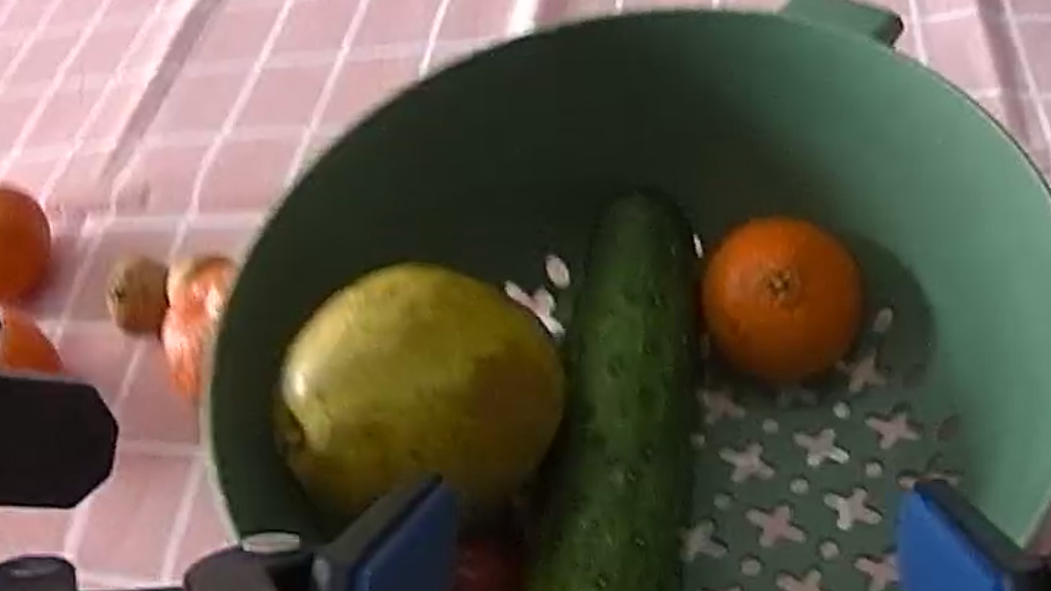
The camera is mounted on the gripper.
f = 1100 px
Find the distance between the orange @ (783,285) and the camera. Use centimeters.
approx. 28.1 cm

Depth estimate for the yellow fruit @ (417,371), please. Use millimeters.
approx. 224 mm

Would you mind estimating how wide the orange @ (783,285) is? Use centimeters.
approx. 4.2 cm

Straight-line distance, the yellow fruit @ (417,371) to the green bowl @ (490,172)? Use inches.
approx. 3.5 in

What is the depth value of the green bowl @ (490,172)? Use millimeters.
approx. 302 mm

